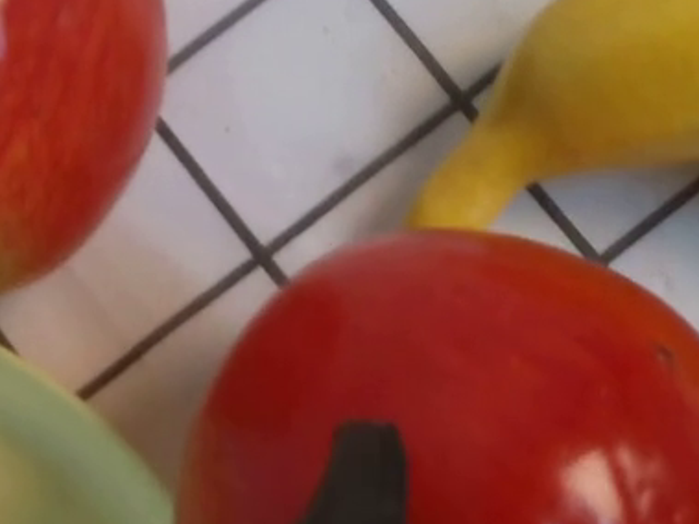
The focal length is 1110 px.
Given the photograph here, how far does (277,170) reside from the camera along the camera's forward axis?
21.2 cm

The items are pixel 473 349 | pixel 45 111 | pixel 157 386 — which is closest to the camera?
pixel 473 349

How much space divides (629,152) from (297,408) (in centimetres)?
8.4

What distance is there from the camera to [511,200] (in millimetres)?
210

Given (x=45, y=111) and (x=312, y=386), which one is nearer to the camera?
(x=312, y=386)

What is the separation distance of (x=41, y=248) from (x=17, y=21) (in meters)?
0.034

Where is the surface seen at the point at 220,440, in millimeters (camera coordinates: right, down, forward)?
(-15, 21, 132)

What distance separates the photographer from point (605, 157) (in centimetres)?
18.3

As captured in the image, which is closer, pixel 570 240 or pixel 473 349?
pixel 473 349

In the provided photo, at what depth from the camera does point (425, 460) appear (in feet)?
0.364

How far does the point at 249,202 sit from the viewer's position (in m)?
0.211

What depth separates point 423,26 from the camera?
21.6 centimetres

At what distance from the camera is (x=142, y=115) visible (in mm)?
174

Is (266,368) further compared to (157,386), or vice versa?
(157,386)

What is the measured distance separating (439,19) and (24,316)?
0.097 metres

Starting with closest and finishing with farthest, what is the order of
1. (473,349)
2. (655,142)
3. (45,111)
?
(473,349), (45,111), (655,142)

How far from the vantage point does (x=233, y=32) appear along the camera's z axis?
21.7 centimetres

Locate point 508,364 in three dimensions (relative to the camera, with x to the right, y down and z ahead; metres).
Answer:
(0.016, 0.011, 0.115)

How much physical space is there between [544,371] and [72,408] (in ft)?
0.332

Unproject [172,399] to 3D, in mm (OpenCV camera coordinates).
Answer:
(-33, 26, 206)

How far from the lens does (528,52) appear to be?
183 millimetres

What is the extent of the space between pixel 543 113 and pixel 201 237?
69 millimetres

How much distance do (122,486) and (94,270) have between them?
0.044 meters
